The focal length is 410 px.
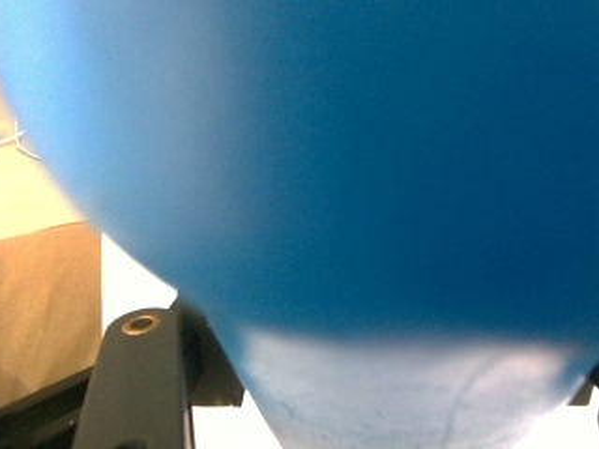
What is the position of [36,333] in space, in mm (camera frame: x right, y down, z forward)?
(-207, 87, 340)

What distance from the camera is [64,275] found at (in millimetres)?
367

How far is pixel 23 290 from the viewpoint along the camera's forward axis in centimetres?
35.1

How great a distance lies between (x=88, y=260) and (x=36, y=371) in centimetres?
9.5

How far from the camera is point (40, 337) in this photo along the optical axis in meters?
0.341

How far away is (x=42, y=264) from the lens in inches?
14.56

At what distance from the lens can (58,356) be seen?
13.56 inches

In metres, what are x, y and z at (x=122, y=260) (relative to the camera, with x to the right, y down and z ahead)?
(-0.091, 0.019, 0.219)

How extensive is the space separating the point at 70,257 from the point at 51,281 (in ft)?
0.087

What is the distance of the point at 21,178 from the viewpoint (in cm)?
127.4

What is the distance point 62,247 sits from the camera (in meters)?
0.386

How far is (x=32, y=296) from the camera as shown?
351mm
